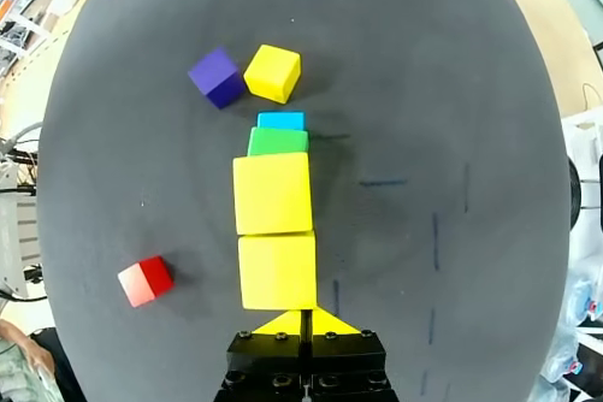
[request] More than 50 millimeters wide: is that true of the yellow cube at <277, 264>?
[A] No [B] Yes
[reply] A
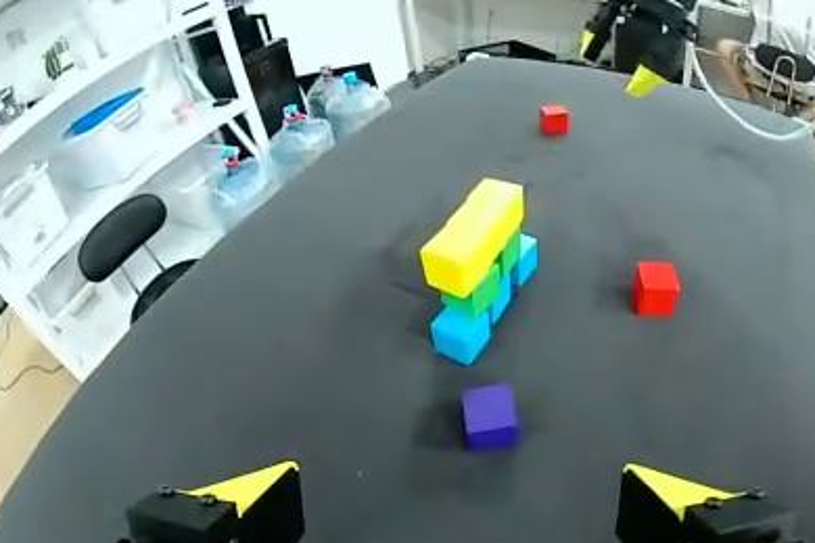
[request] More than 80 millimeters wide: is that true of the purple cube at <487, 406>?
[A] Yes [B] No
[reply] B
